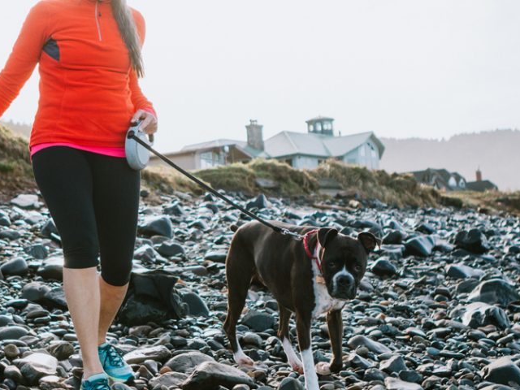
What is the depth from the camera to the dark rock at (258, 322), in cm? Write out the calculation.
Opposite edges: (241, 319), (275, 322)
Actual size across the view ≈ 31.5 cm
Size in pixels = √((275 − 241)² + (322 − 319)²) = 34 px
Focal length ≈ 590 px
Depth = focal length × actual size / size in pixels = 590 × 31.5 / 34 = 546.6 cm
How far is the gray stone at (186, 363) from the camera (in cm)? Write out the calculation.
Opposite edges: (164, 365), (215, 360)
Actual size across the view ≈ 37.1 cm
Size in pixels = √((215 − 164)² + (365 − 360)²) = 51 px
Depth = focal length × actual size / size in pixels = 590 × 37.1 / 51 = 429.2 cm
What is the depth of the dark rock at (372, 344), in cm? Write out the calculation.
Opposite edges: (347, 342), (392, 351)
Actual size across the view ≈ 38.5 cm
Size in pixels = √((392 − 347)² + (351 − 342)²) = 46 px
Depth = focal length × actual size / size in pixels = 590 × 38.5 / 46 = 493.8 cm
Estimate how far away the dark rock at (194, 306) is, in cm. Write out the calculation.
Opposite edges: (181, 293), (208, 316)
Actual size across the view ≈ 34.4 cm
Size in pixels = √((208 − 181)² + (316 − 293)²) = 35 px
Depth = focal length × actual size / size in pixels = 590 × 34.4 / 35 = 579.9 cm
